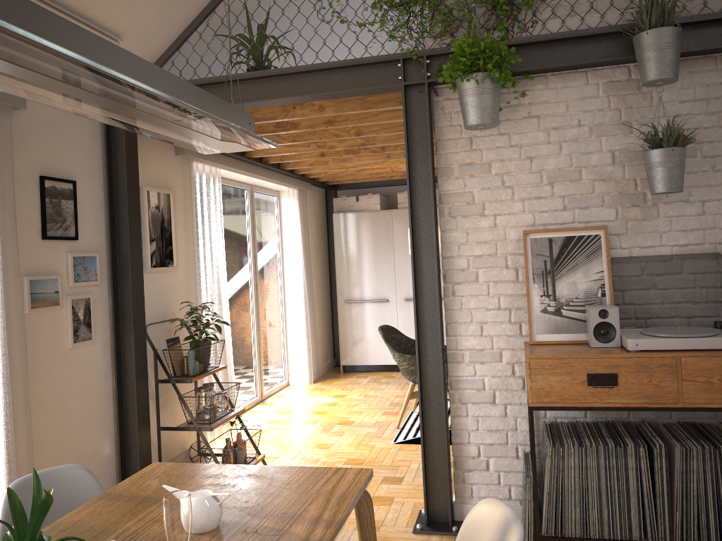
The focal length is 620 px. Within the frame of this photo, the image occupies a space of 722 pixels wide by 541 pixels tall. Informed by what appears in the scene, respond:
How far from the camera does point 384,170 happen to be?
6.95m

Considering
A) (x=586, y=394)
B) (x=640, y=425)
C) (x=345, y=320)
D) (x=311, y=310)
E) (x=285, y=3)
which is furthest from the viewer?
(x=345, y=320)

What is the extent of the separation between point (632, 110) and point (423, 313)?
1488 mm

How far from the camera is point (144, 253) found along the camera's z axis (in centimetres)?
413

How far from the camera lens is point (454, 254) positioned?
11.0ft

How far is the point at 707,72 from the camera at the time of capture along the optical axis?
3.07 m

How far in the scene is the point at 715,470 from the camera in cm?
265

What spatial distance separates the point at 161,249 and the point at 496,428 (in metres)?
2.52

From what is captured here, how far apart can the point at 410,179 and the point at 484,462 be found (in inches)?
61.2

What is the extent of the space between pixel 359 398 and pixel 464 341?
3270 millimetres

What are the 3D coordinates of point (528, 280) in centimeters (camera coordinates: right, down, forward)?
(85, 18, 317)

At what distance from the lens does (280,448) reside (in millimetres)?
4816

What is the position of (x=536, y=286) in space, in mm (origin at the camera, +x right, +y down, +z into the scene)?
(890, 215, 3172)

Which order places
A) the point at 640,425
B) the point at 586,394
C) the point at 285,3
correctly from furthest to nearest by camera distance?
the point at 285,3
the point at 640,425
the point at 586,394

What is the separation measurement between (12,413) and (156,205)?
1728 mm

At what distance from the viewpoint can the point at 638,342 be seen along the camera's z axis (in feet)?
9.01

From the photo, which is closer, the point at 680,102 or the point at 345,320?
the point at 680,102

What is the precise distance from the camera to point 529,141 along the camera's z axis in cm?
326

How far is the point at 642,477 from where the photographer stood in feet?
8.91

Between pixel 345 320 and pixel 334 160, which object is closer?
pixel 334 160

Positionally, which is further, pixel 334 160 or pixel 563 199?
pixel 334 160

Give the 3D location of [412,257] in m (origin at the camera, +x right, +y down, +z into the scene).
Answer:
(0.27, 0.07, 3.31)

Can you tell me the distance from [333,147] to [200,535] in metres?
4.09
